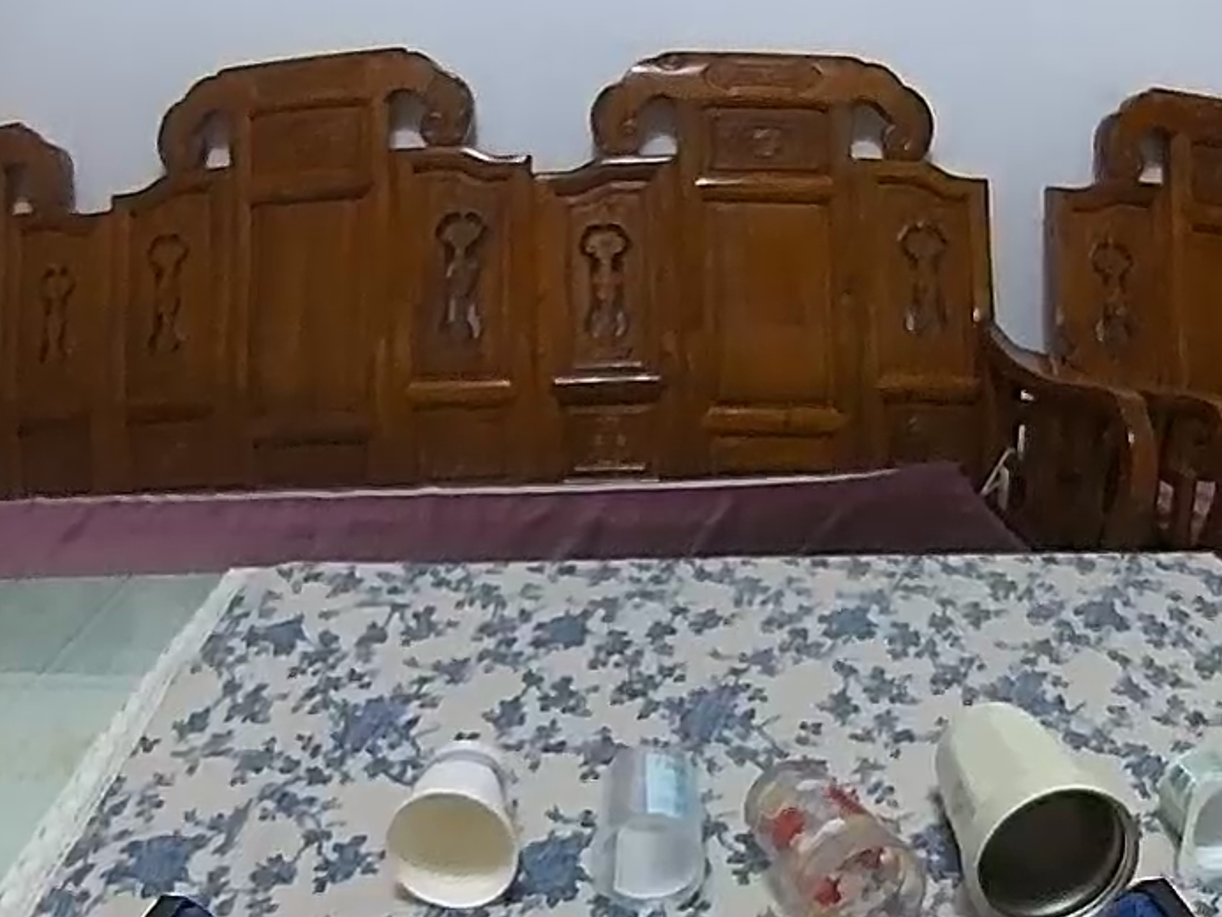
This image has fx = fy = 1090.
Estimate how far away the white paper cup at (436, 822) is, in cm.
57.6
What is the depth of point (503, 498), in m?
1.526
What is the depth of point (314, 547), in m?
1.367
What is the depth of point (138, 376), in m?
1.590
